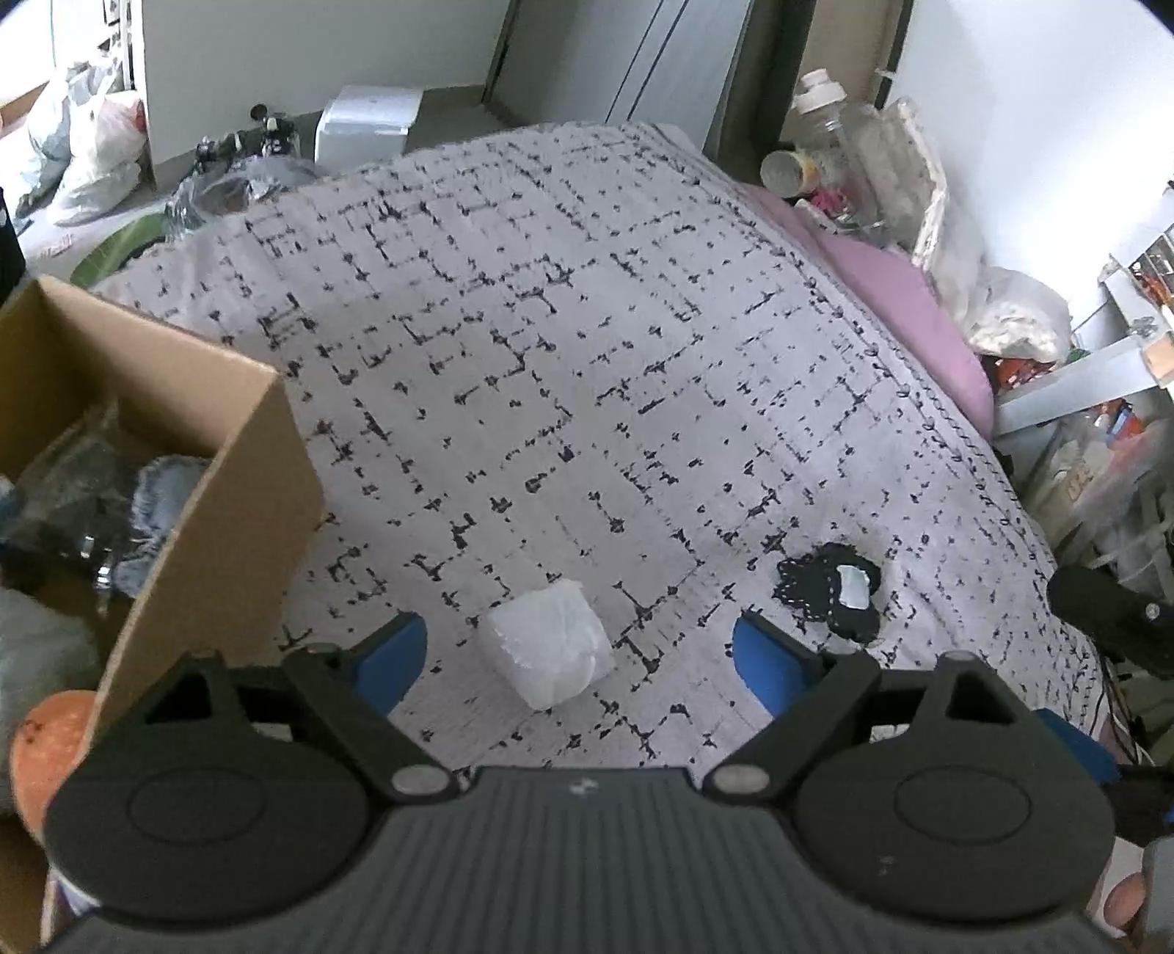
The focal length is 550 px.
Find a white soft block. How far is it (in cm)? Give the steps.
Pixel: (552, 644)
Endpoints: (518, 596), (575, 696)
Span in the image = sqrt((575 - 518)**2 + (696 - 596)**2) = 115 px
Real span ~ 4.4 cm
Distance = focal length * real span / span in the image = 550 * 4.4 / 115 = 21.0 cm
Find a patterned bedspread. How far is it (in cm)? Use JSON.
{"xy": [558, 353], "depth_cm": 29.1}
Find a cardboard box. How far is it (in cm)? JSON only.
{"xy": [243, 470], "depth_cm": 13.0}
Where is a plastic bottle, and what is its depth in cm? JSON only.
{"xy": [830, 111], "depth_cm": 45.7}
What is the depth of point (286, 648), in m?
0.187
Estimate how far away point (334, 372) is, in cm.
24.5
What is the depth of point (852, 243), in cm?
48.0
